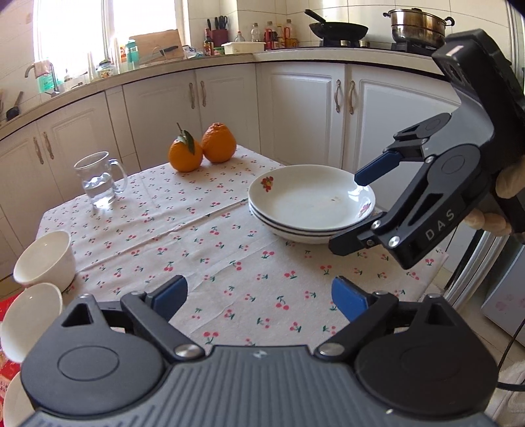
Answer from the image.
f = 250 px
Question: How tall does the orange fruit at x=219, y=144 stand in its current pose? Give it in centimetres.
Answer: 8.4 cm.

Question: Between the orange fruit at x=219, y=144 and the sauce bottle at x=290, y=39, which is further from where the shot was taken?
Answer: The sauce bottle.

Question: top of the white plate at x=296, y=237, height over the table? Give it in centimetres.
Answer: 3.1 cm.

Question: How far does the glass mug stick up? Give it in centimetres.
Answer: 9.7 cm.

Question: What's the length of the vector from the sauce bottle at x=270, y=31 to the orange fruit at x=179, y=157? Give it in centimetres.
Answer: 139.7 cm.

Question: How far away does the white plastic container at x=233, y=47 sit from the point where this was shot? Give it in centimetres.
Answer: 111.5 cm.

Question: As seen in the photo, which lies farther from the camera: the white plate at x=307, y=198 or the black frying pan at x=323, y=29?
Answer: The black frying pan.

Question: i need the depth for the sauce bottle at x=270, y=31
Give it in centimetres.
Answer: 127.7 cm.

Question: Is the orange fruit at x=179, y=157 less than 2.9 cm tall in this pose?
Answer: No.

